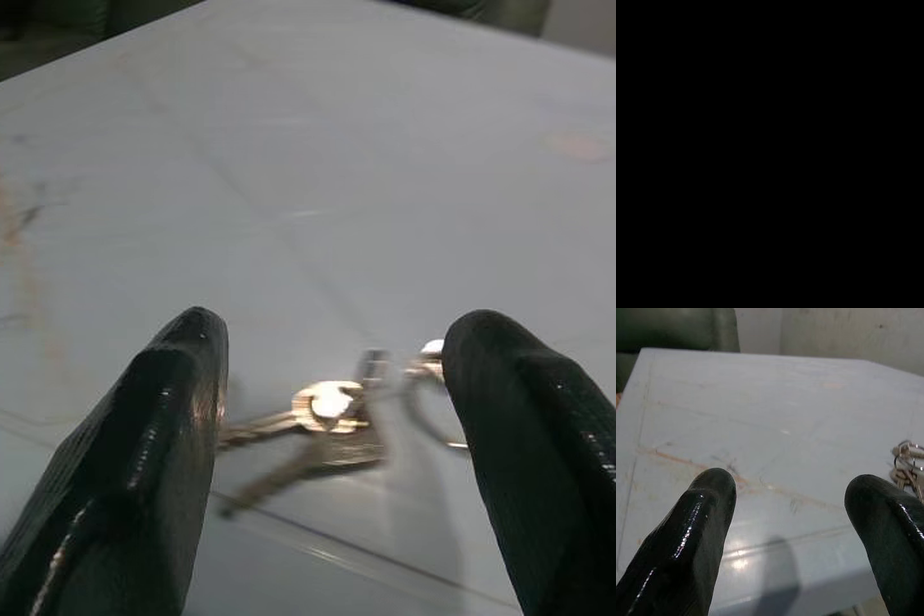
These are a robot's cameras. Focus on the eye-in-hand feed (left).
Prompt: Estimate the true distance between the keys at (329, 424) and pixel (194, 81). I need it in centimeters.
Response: 30.9 centimeters

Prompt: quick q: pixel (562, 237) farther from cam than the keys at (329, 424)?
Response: Yes

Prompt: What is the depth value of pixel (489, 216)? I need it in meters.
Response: 0.296 meters

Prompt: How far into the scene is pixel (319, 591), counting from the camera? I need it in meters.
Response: 0.130 meters

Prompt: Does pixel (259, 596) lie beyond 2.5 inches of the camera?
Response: Yes

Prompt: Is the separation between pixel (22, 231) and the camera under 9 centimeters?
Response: No

